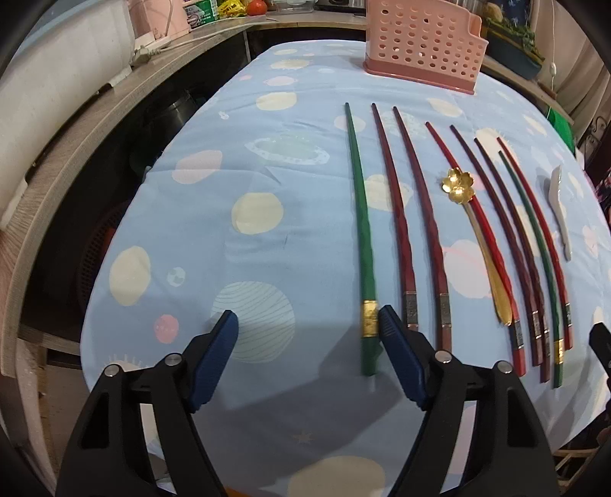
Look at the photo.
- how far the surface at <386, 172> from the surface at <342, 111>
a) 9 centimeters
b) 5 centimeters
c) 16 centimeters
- a) 9 centimeters
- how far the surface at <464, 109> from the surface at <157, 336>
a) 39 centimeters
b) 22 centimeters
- a) 39 centimeters
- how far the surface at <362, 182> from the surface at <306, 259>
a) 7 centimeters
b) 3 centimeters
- a) 7 centimeters
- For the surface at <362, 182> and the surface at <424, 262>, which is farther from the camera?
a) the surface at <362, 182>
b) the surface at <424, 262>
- a) the surface at <362, 182>
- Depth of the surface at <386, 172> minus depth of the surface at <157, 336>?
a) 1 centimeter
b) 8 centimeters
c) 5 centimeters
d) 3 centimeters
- c) 5 centimeters
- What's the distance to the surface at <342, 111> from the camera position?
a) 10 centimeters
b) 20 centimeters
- b) 20 centimeters
